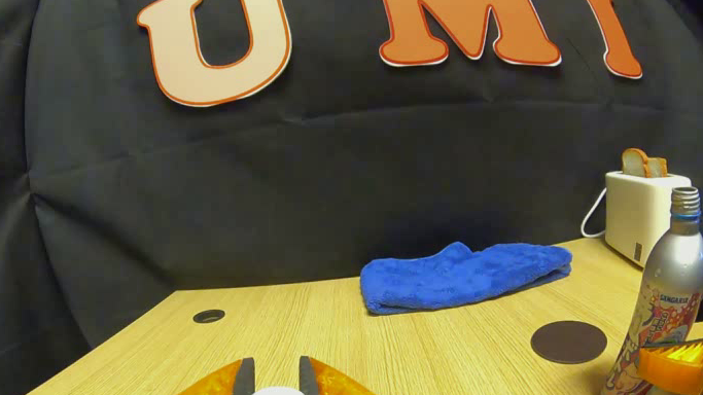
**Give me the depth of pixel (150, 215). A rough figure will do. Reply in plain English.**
Estimated at 58cm.

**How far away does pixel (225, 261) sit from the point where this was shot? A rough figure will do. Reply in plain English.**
The camera is 62cm from pixel (225, 261).

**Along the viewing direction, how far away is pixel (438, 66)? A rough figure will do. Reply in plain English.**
Pixel (438, 66) sits about 53cm away.

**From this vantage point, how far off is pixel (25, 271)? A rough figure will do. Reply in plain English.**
It's about 39cm away.

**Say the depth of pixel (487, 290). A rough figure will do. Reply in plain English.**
It's about 45cm away.

